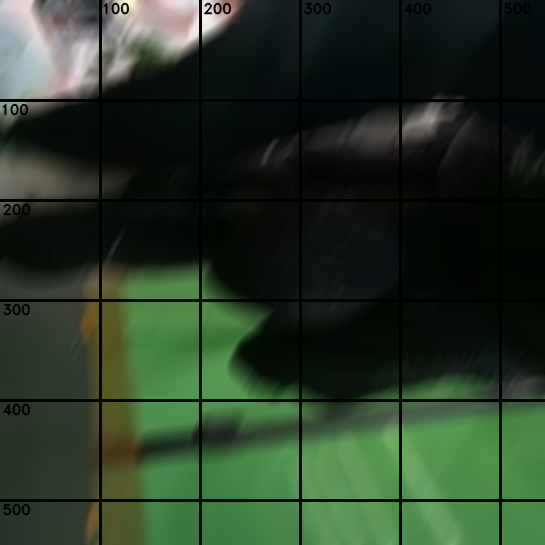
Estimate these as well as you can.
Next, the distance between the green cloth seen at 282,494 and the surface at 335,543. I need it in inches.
5.5
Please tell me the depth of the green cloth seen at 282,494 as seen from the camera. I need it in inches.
36.7
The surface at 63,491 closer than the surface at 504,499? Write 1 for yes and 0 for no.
1
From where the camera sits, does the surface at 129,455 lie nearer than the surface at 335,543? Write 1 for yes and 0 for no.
1
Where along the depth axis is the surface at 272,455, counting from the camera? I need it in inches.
39.4
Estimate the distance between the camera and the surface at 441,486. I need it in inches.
37.5
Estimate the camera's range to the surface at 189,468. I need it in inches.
38.2
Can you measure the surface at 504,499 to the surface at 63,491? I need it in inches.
41.7
